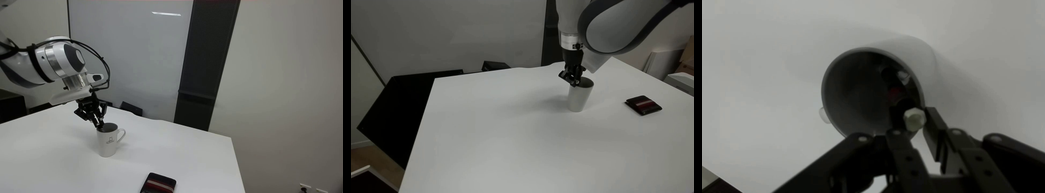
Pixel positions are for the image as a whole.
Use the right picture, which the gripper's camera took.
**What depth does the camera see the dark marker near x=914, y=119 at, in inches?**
6.1

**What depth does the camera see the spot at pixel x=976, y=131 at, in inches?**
11.5

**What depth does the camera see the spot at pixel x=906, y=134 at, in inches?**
5.1

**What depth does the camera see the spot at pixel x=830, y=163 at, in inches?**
4.0

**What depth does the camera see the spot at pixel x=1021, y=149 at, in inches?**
4.4

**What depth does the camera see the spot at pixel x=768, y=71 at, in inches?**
15.1

